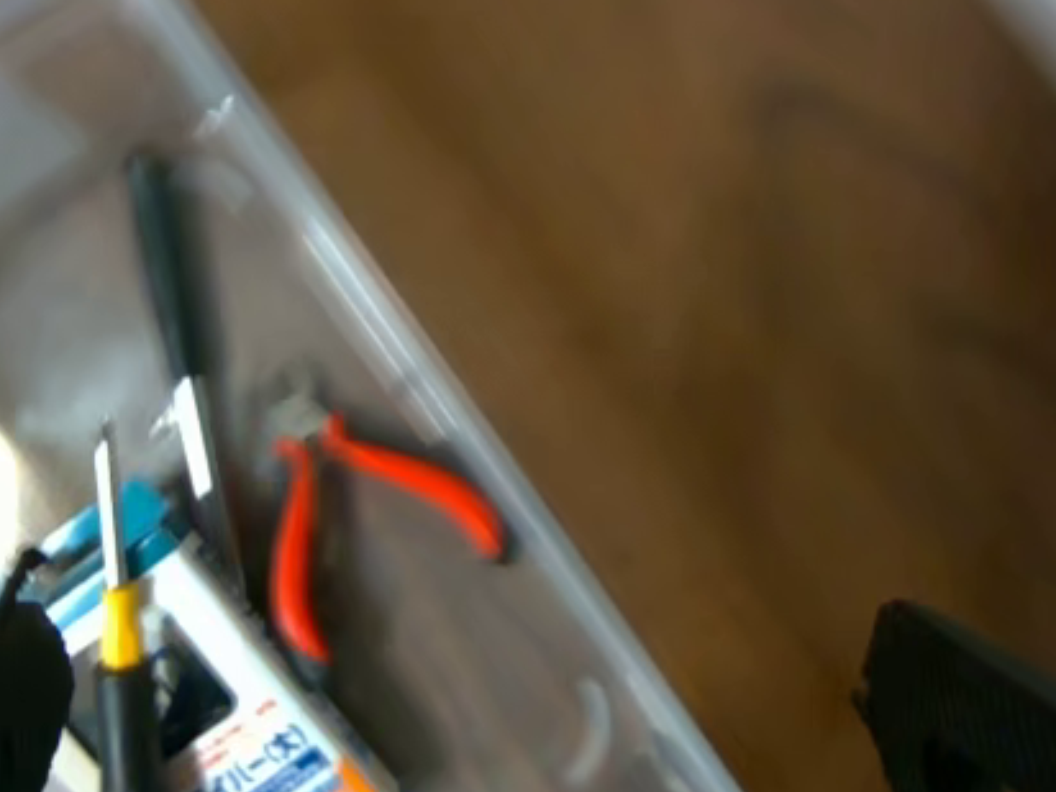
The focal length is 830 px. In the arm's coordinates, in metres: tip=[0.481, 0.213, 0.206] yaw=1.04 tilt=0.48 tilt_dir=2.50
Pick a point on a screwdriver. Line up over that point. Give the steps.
Screwdriver: at (126, 713)
Where the gripper would land: (427, 492)
Error right in the picture ~ -0.091 m
Error up in the picture ~ -0.063 m
Picture right, in the arm's axes = (cos(yaw), sin(yaw)) = (cos(1.04), sin(1.04)) = (0.506, 0.862)
Picture up, in the arm's axes = (-sin(yaw), cos(yaw)) = (-0.862, 0.506)
Move = error right * picture right + error up * picture up = -0.091 * (0.506, 0.862) + (-0.063) * (-0.862, 0.506) = (0.008, -0.110) m
Goal = tip + move = (0.481, 0.213) + (0.008, -0.110) = (0.489, 0.103) m
Length of the move = sqrt(0.008**2 + (-0.110)**2) = 0.110 m
Lined up before moving (within 0.02 m)? 0.110 >= 0.02, so no
